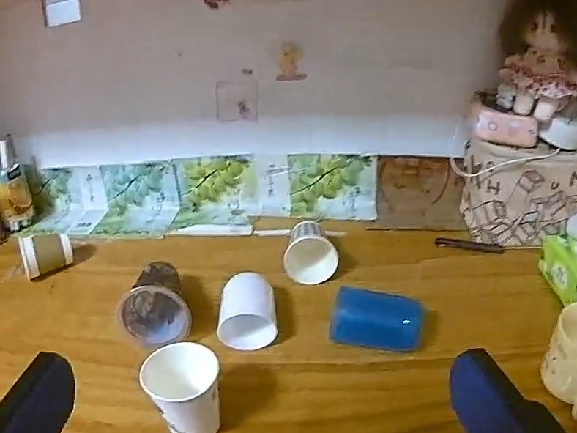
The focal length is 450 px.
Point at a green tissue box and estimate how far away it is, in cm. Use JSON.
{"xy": [568, 263], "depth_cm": 50.9}
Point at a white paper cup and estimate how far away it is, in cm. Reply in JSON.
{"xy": [177, 376], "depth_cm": 41.2}
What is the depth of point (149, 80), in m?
0.75
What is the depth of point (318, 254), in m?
0.62
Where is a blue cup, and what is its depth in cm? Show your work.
Position in the image: (368, 319)
Opposite edges: (372, 347), (381, 292)
Apparent size = sqrt((381 - 372)**2 + (347 - 292)**2) = 56 px
Real size ~ 6.4 cm
Depth = focal length * real size / apparent size = 450 * 6.4 / 56 = 51.4 cm
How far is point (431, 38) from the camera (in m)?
0.66
